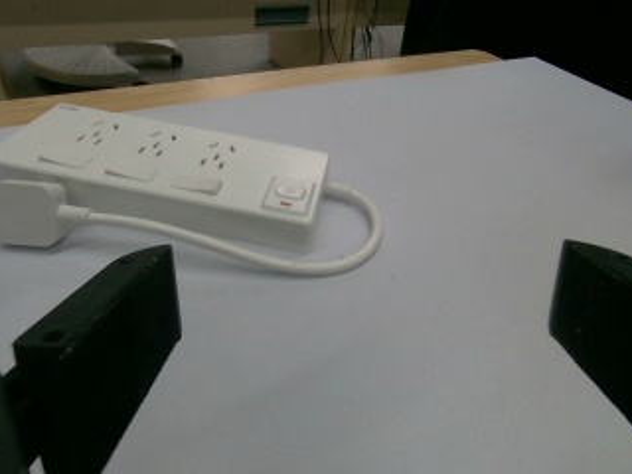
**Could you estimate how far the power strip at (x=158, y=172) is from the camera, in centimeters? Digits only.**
27.9

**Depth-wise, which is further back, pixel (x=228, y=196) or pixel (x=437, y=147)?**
pixel (x=437, y=147)

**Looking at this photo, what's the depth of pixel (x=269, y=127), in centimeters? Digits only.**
39.3

